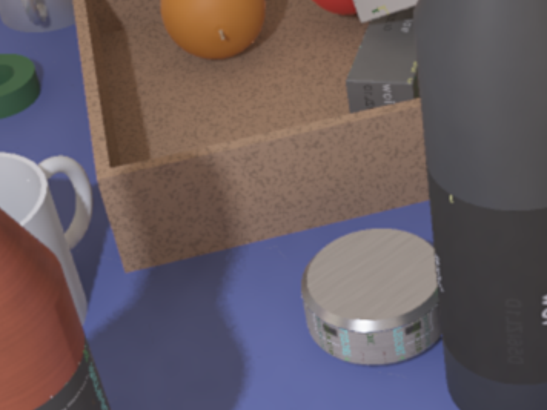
how far the can at 372,297 from point 357,340
No need to be exact.
1 in
how far point 400,82 from point 401,211
No need to be exact.
4 in
how far point 91,383 from point 225,152
No need to be exact.
10 in
how far point 303,228 from point 533,403
No need to be exact.
9 in
Which sits closer to the camera, point 303,228 or point 533,403, in this frame?
point 533,403
Of point 400,82 and point 91,383, which has the smaller depth?
point 91,383
Which is farther out, point 401,211 or the can at 372,297?
point 401,211
